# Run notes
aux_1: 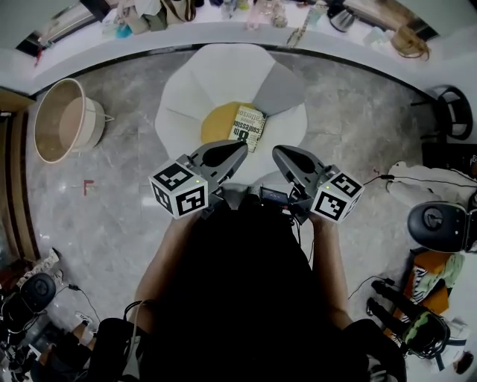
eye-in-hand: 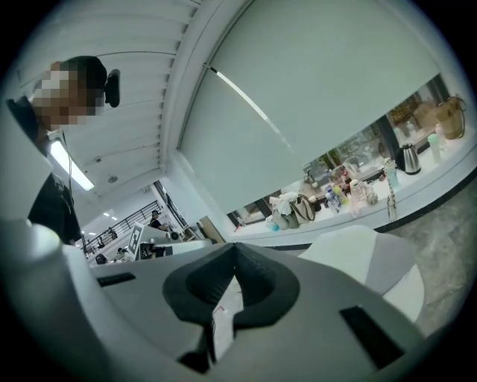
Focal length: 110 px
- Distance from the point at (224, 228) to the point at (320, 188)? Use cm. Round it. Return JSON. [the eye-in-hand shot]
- {"estimate_cm": 168}
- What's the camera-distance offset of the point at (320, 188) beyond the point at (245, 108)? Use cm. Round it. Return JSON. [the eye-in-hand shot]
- {"estimate_cm": 17}
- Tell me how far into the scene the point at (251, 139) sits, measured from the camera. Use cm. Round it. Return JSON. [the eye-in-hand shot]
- {"estimate_cm": 110}
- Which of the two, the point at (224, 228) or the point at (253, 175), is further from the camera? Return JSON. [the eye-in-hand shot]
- {"estimate": "point at (224, 228)"}
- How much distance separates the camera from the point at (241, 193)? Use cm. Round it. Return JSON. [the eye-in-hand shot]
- {"estimate_cm": 152}
